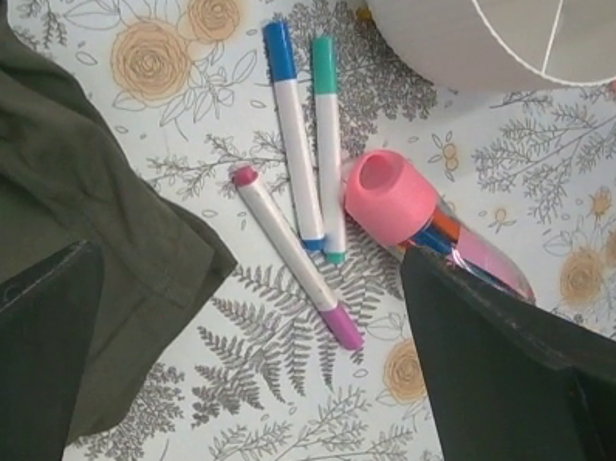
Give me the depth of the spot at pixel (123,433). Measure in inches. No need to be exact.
I'd estimate 12in.

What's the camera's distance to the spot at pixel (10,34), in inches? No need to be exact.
Its depth is about 10in.

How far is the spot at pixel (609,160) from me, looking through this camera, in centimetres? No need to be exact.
Close to 44cm.

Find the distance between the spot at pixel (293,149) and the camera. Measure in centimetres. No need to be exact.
The depth is 32cm.

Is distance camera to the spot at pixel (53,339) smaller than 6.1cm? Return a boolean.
False

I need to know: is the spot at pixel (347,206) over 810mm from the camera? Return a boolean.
False

